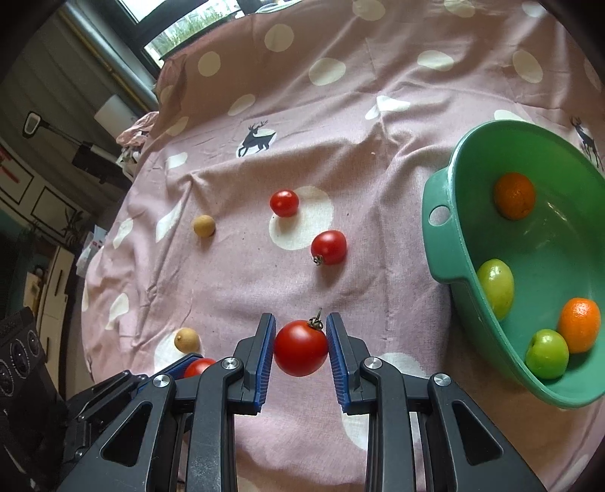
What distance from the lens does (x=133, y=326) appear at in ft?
0.754

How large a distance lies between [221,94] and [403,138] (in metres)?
0.463

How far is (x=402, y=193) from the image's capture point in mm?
170

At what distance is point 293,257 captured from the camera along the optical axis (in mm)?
215

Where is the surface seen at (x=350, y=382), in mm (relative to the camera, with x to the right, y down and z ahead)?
(17, 43, 72)

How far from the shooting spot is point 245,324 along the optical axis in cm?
20.3

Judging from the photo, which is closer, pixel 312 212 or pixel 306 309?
pixel 306 309

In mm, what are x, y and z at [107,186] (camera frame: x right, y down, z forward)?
(-1626, -613, 1373)

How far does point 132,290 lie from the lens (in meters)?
0.290

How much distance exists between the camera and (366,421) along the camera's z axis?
126mm

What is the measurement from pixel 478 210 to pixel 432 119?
0.147 m

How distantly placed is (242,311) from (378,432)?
17.7 centimetres

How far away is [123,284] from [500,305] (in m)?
0.465

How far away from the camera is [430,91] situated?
24.0 centimetres

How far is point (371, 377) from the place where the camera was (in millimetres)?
73

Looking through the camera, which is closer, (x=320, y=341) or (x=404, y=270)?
(x=320, y=341)

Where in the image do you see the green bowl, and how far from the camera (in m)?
[439, 215], 0.103 m

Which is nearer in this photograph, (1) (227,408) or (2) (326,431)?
(1) (227,408)
